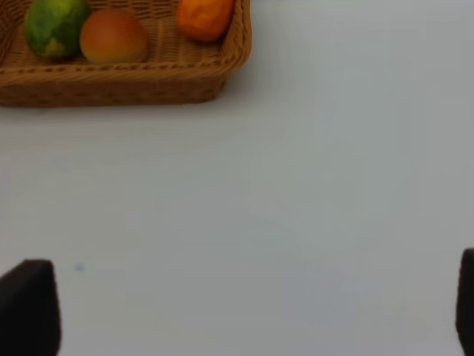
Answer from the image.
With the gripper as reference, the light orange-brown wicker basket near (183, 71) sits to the left.
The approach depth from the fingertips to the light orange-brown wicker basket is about 37.1 cm.
